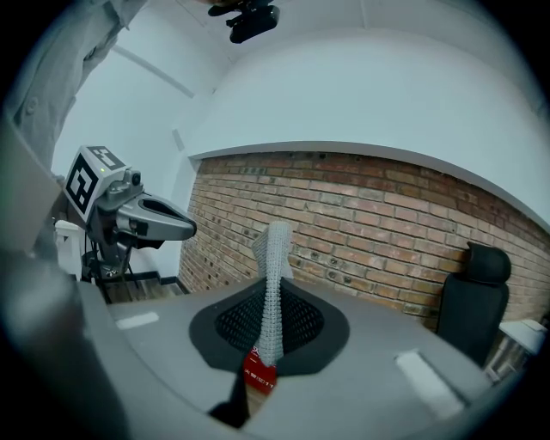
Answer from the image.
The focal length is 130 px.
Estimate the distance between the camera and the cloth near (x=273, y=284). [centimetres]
9.3 centimeters
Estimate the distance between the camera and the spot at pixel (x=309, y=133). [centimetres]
54.2 centimeters
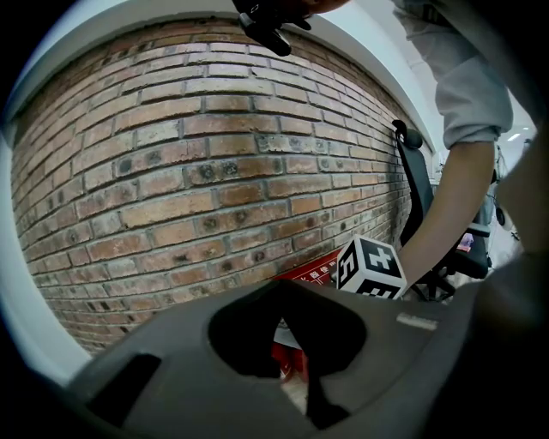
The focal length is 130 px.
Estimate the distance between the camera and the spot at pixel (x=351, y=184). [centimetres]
46.9 centimeters
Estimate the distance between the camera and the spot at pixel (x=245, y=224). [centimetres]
32.6 centimeters
